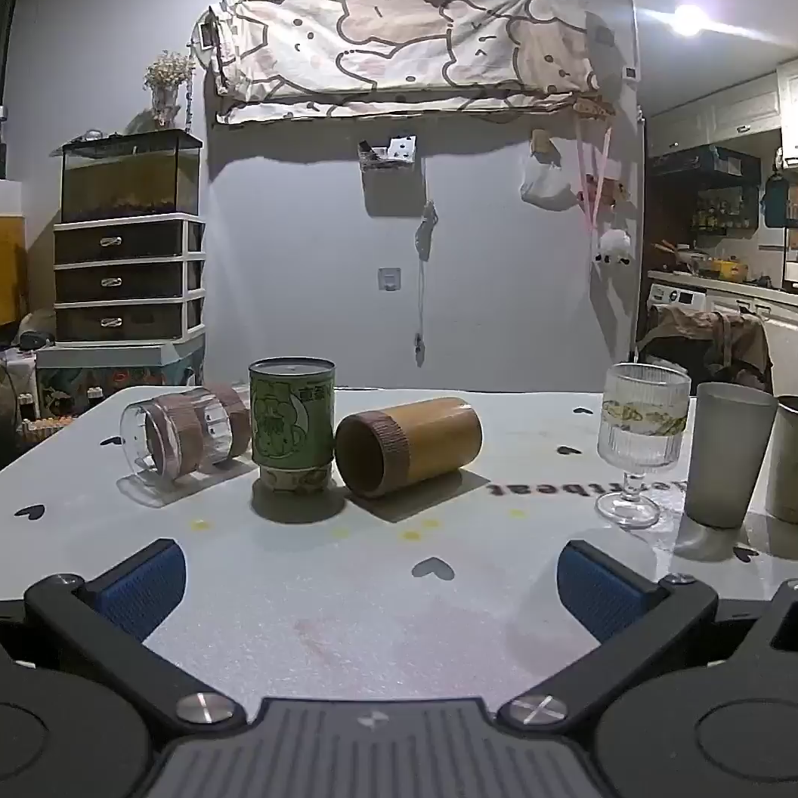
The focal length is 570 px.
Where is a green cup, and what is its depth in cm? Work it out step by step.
Location: (292, 425)
Endpoints: (253, 425), (333, 425)
Span in pixels = 333 - 253 = 80 px
Actual span ~ 6.7 cm
Distance = focal length * actual span / span in pixels = 570 * 6.7 / 80 = 47.7 cm
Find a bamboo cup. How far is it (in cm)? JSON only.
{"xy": [409, 444], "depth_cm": 45.5}
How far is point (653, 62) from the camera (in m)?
2.083
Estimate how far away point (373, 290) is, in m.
1.374
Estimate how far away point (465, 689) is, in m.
0.257
